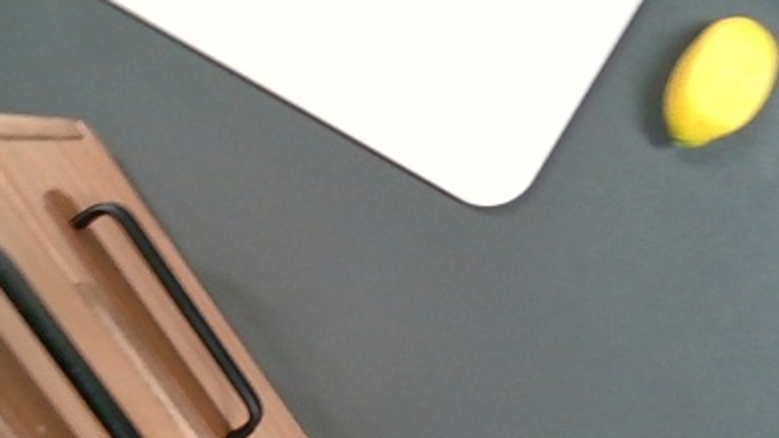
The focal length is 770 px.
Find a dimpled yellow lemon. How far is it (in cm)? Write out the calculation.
Location: (720, 85)
Edge pixels: (685, 50), (752, 117)
Apparent span = sqrt((752 - 685)^2 + (117 - 50)^2) = 95 px
Real span: about 6.1 cm
Depth = focal length * real span / apparent span = 770 * 6.1 / 95 = 49.4 cm
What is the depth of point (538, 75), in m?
0.528
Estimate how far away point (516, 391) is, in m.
0.588
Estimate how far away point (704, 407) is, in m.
0.575
